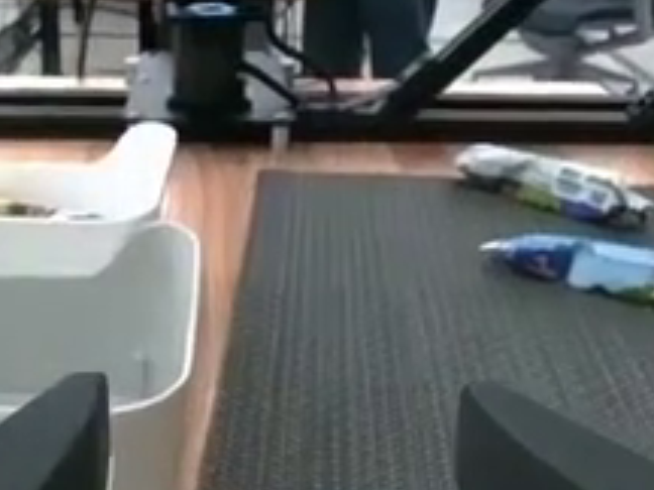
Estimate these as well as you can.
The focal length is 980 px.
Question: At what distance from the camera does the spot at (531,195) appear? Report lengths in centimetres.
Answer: 64.4 centimetres

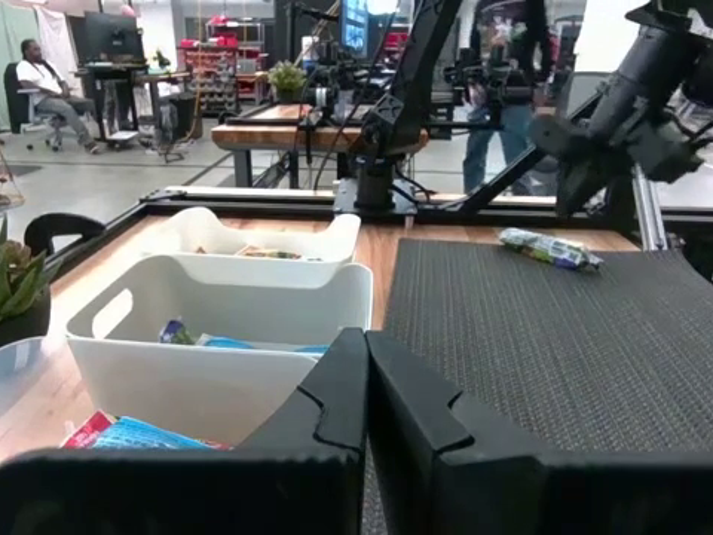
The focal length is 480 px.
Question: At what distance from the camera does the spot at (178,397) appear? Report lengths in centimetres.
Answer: 28.8 centimetres

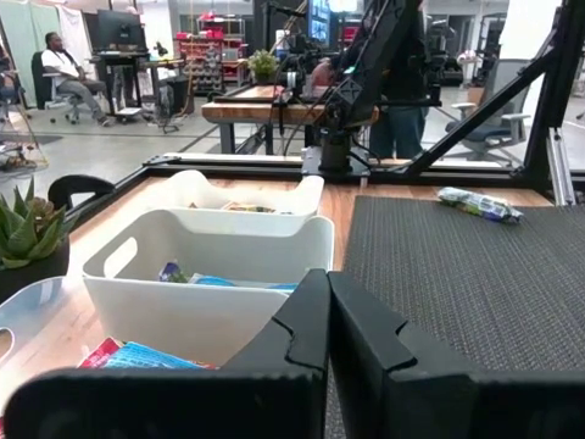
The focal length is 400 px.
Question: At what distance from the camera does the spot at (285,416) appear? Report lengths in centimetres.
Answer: 3.5 centimetres

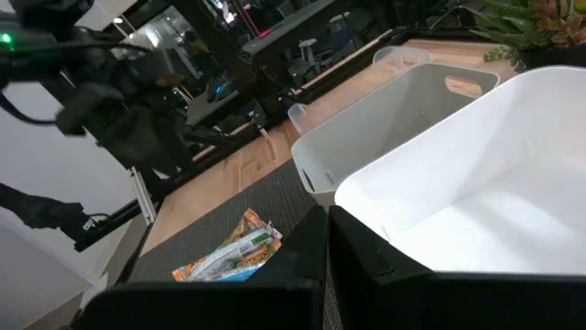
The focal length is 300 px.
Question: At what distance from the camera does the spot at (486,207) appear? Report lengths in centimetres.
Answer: 25.5 centimetres

